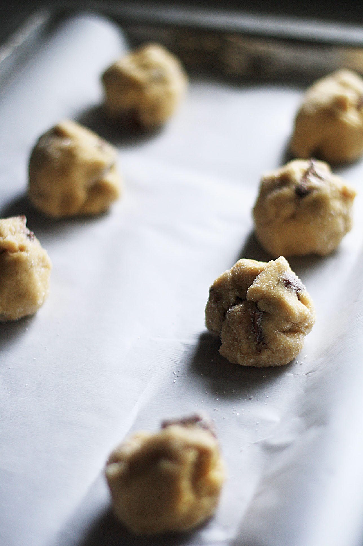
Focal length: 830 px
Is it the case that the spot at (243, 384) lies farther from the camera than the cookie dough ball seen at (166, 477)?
Yes
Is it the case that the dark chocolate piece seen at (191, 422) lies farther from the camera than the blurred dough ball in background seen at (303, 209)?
No
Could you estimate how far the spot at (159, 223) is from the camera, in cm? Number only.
36.3
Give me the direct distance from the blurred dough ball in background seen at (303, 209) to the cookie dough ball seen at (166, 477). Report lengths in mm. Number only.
134
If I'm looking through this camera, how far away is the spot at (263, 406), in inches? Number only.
11.1
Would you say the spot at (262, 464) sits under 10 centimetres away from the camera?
No
